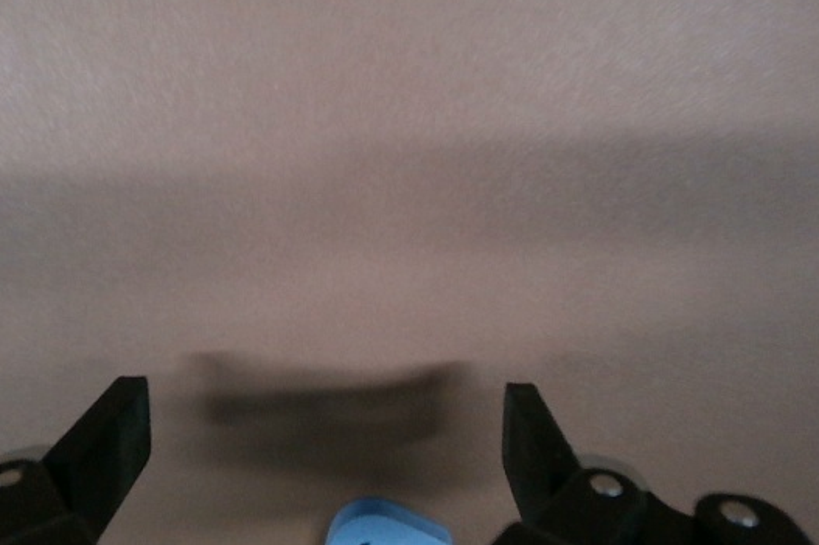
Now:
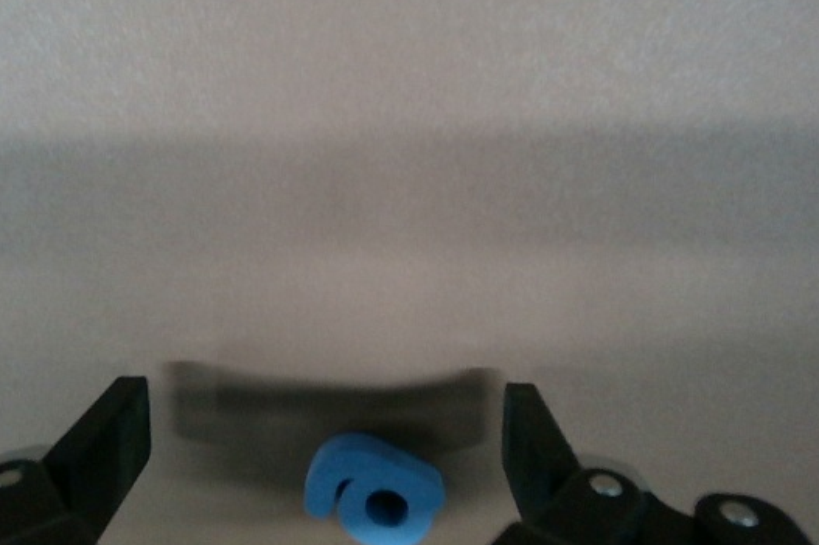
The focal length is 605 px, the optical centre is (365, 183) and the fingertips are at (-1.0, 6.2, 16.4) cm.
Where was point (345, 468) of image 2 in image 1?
[364, 530]
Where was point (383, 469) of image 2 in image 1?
[400, 533]
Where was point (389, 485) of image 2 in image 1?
out of view
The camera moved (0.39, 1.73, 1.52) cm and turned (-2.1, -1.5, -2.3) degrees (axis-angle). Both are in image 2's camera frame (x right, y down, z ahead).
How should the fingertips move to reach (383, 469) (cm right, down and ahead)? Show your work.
In image 1: (400, 533)
Lens distortion: small
With the camera's turn undone = (400, 533) rotated by (2.1, 1.5, 2.3) degrees = (402, 506)
Shift in y = 506 - 469 = 37 px
Pixels from centre = 506 - 183 = 323 px
Depth = (focal length * move down - pixels from centre * move ahead) / shift = (605 * 1.73 - 323 * 1.52) / 37 = (1046.65 - 490.96) / 37 = 555.69 / 37 = 15.0 cm
Right of the camera = (x - centre x) * depth / focal length = (383 - 365) * 15.0 / 605 = 0.4 cm
Down from the camera = (y - centre y) * depth / focal length = (469 - 183) * 15.0 / 605 = 7.1 cm
From the fingertips = (right, down, depth) - fingertips = (0.4, 7.1, 15.0) - (-1.0, 6.2, 16.4) = (1.4, 0.9, -1.4) cm
Between the fingers? yes
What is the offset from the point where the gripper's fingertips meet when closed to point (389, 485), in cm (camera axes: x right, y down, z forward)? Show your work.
In image 1: out of view, so can't triangulate
Depth by eye: about 15.0 cm
Right of the camera = (x - centre x) * depth / focal length = (389 - 365) * 15.0 / 605 = 0.6 cm
Down from the camera = (y - centre y) * depth / focal length = (485 - 183) * 15.0 / 605 = 7.5 cm
From the fingertips = (right, down, depth) - fingertips = (0.6, 7.5, 15.0) - (-1.0, 6.2, 16.4) = (1.6, 1.3, -1.4) cm
Between the fingers? maybe
